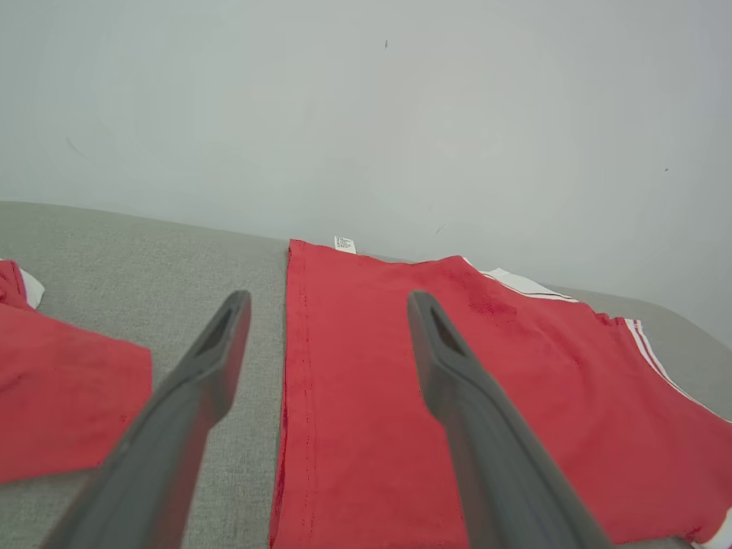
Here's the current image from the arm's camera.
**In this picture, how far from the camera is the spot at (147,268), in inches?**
13.0

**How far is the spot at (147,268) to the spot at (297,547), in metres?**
0.254

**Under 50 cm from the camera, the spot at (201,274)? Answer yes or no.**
yes

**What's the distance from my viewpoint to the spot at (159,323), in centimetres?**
27.4

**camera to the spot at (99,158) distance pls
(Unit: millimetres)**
520

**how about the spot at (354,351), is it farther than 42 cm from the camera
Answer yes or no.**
no

